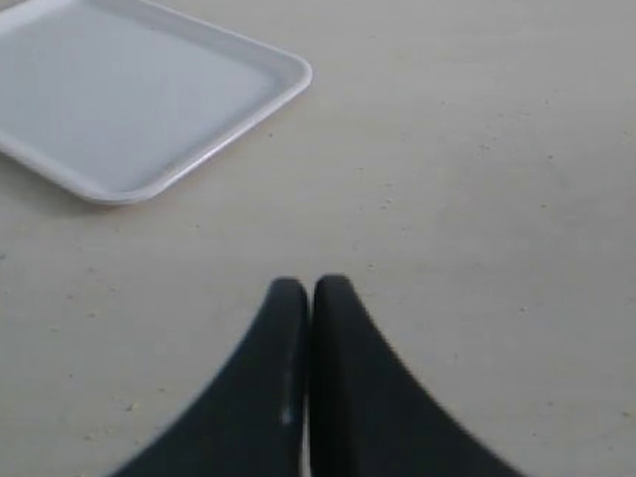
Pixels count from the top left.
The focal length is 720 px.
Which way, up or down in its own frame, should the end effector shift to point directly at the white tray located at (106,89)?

down

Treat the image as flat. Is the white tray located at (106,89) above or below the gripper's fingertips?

above

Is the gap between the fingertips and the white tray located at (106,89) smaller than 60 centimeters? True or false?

true

